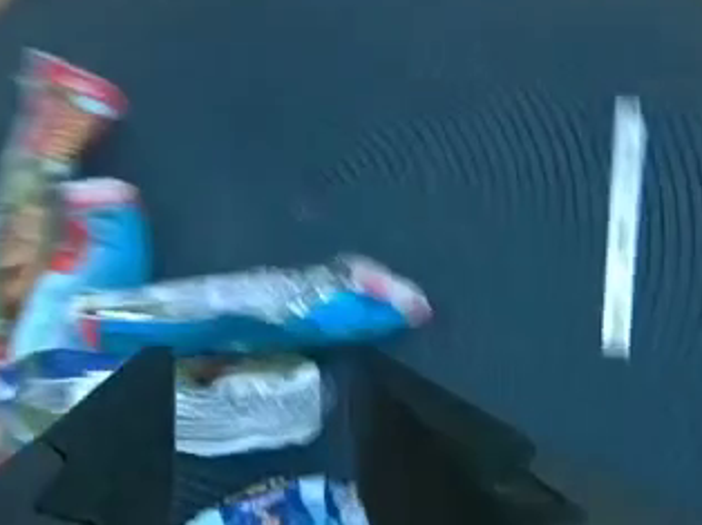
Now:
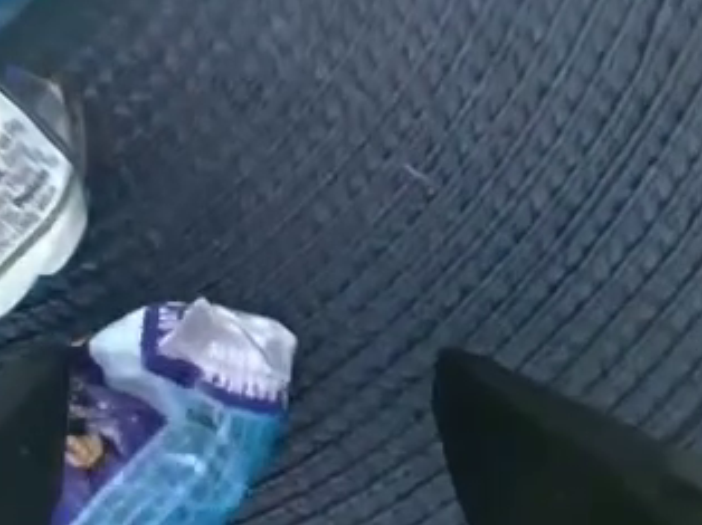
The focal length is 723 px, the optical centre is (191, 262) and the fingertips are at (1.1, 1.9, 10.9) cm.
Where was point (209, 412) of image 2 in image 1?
out of view
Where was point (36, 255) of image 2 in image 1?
[295, 431]
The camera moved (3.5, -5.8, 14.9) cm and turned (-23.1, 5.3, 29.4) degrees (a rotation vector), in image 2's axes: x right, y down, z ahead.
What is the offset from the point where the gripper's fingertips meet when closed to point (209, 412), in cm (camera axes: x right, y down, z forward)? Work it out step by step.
In image 1: out of view, so can't triangulate
Depth by eye ~ 10.6 cm
Right of the camera = (x - centre x) * depth / focal length = (209 - 191) * 10.6 / 723 = 0.3 cm
Down from the camera = (y - centre y) * depth / focal length = (412 - 262) * 10.6 / 723 = 2.2 cm
Offset = (right, down, depth) - fingertips = (0.3, 2.2, 10.6) - (1.1, 1.9, 10.9) = (-0.8, 0.3, -0.3) cm
Would the fingertips close on that exact spot? yes
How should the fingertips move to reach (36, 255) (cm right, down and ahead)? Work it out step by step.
In image 1: (295, 431)
Lens distortion: small
With the camera's turn undone = (295, 431) rotated by (23.1, -5.3, -29.4) degrees = (224, 92)
Shift in x = 224 - 36 = 188 px
Pixels from centre = 224 - 191 = 33 px
Depth = (focal length * move right - pixels from centre * move ahead) / shift = (723 * 3.5 - 33 * 14.9) / 188 = (2530.5 - 491.7) / 188 = 2038.8 / 188 = 10.8 cm
Right of the camera = (x - centre x) * depth / focal length = (36 - 191) * 10.8 / 723 = -2.3 cm
Down from the camera = (y - centre y) * depth / focal length = (255 - 262) * 10.8 / 723 = -0.1 cm
Offset = (right, down, depth) - fingertips = (-2.3, -0.1, 10.8) - (1.1, 1.9, 10.9) = (-3.4, -2.0, -0.1) cm
Would the fingertips close on that exact spot? no
